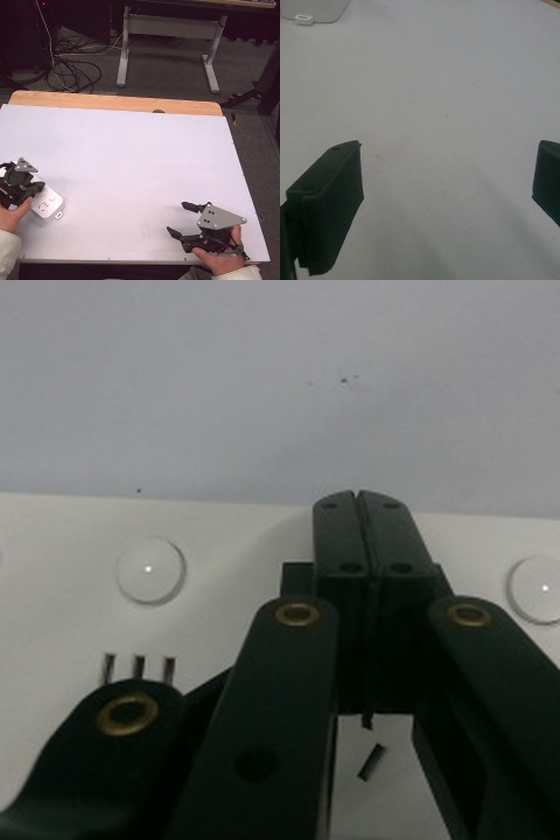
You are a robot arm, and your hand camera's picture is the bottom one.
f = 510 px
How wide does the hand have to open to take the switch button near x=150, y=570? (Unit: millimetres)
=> 14 mm
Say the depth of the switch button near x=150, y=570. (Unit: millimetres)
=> 111 mm
